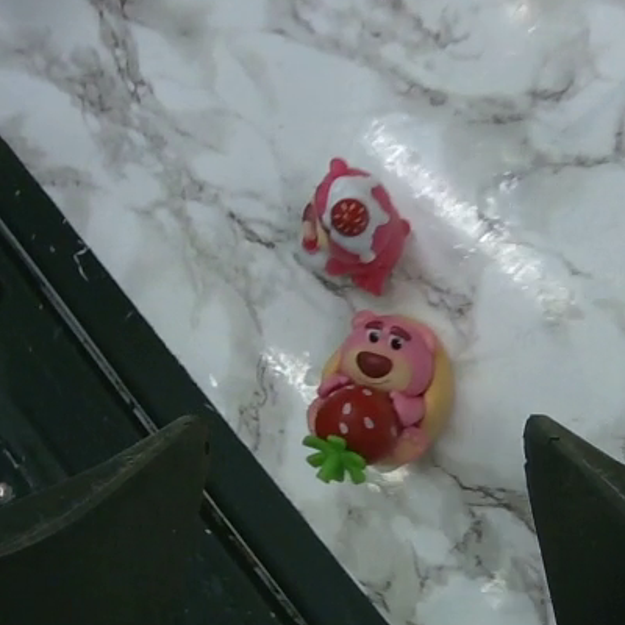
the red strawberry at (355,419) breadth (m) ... 0.030
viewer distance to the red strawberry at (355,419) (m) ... 0.213
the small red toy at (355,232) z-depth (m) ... 0.213
